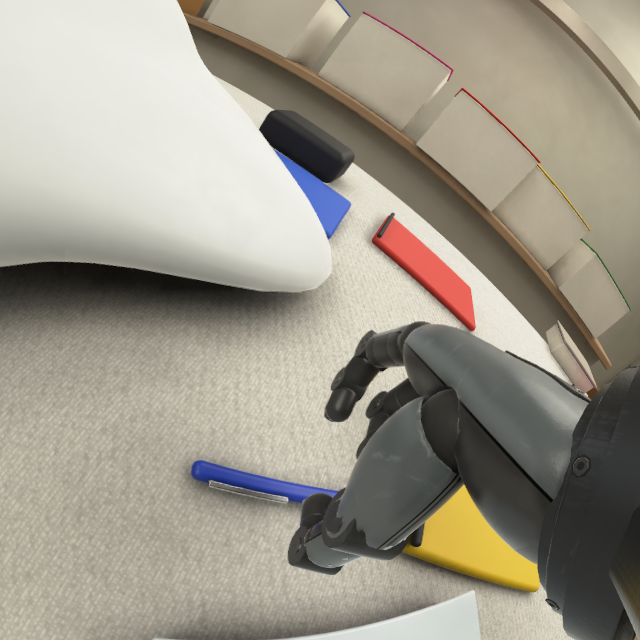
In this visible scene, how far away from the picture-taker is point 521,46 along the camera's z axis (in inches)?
43.71

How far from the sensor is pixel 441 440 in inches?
2.98

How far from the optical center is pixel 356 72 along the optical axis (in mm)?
938

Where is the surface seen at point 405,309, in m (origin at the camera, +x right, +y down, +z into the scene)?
(0.117, -0.014, 0.441)

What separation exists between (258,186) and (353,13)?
197.2 centimetres

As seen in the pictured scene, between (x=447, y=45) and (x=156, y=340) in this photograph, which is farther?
(x=447, y=45)

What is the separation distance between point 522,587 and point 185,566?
33.6 cm

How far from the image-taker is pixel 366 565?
7.24 inches

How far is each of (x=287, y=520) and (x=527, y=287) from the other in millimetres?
1427

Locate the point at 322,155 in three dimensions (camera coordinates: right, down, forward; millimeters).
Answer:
(4, -293, 534)

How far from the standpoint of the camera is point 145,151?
5.90 inches

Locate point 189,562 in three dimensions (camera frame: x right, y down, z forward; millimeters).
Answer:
(-70, 131, 134)

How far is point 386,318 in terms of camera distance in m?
0.397

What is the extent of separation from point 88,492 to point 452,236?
1.361 meters

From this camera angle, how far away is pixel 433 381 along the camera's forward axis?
0.094m

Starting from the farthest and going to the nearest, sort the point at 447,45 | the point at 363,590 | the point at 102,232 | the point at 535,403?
the point at 447,45 > the point at 363,590 > the point at 102,232 > the point at 535,403

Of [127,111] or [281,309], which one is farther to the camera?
[281,309]

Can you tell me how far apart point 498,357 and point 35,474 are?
0.213 m

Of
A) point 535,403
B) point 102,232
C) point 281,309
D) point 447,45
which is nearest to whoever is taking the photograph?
point 535,403

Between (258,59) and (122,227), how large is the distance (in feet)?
4.477

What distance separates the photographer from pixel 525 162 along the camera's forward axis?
88.2 centimetres

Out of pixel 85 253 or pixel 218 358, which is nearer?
pixel 85 253

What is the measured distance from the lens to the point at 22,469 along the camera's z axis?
0.109 meters
